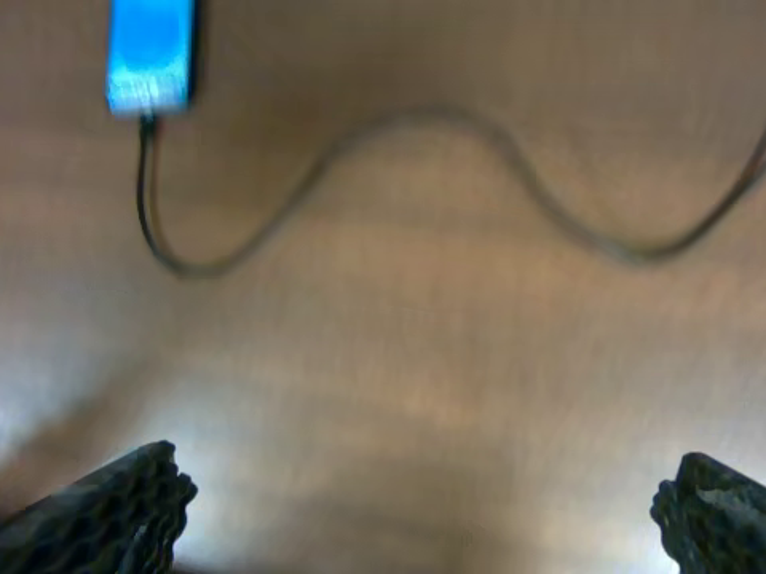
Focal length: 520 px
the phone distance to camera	40 cm.
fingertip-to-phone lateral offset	Left 22 cm.
